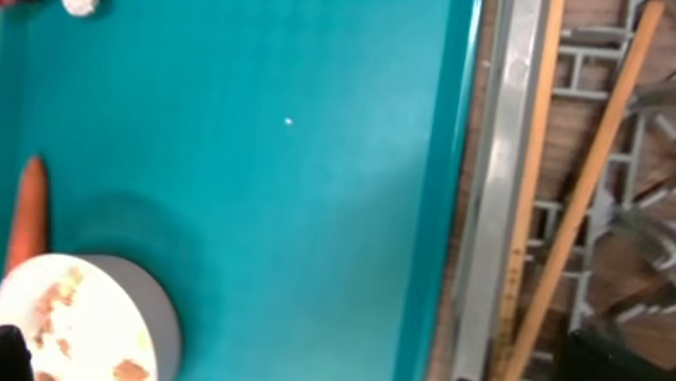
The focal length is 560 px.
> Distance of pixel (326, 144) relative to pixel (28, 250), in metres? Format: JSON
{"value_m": 0.208}
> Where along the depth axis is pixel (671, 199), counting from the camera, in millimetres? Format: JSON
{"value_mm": 256}
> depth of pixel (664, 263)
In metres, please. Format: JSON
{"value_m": 0.259}
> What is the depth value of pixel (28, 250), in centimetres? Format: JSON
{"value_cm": 34.4}
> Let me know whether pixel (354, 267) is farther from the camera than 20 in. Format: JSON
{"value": false}
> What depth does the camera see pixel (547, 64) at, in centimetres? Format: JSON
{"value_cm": 24.8}
